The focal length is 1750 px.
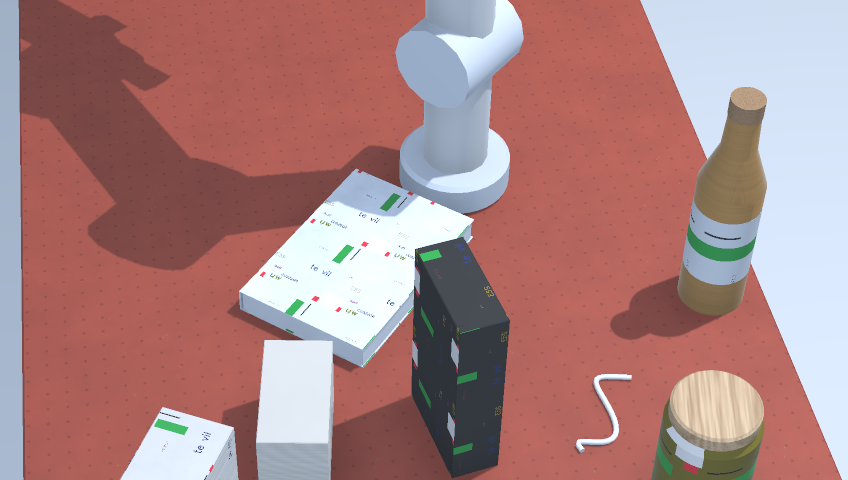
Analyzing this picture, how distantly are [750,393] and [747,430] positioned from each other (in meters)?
0.038

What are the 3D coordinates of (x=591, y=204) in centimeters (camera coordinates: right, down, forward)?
(16.1, -3.4, 168.4)

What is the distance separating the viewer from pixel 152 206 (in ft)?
5.474

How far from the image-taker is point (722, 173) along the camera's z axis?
147.9 cm

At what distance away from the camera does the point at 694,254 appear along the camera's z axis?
5.076 feet

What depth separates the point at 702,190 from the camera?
149.8 cm

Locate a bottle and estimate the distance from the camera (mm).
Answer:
(726,212), 1494 mm

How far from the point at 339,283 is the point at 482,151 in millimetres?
199

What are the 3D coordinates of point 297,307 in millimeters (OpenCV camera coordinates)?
(-112, 60, 1547)

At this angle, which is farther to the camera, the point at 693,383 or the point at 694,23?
the point at 694,23

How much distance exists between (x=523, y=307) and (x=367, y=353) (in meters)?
0.155

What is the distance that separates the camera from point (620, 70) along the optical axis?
1.829 meters

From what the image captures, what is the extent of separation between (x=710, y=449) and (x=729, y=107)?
0.295 m

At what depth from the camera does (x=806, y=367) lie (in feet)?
8.138

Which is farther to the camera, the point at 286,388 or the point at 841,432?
the point at 841,432

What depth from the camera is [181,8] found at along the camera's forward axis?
1.888 m

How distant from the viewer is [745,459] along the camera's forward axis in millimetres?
1344

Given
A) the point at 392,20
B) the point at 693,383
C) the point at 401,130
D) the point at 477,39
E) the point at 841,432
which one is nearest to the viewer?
the point at 693,383
